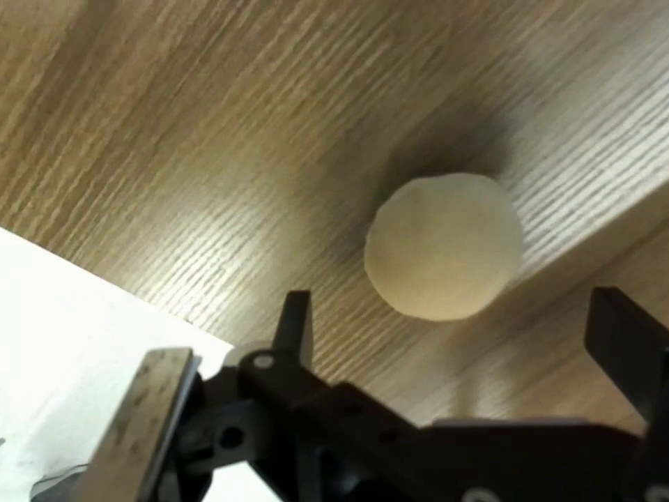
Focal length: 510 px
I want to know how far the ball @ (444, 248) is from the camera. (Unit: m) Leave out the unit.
0.148

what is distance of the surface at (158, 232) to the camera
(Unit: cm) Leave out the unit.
19.4

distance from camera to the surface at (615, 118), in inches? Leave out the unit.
6.4

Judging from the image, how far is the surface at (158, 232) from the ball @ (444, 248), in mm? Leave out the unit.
108

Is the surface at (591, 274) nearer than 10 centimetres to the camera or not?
No.

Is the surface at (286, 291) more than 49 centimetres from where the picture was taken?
No.

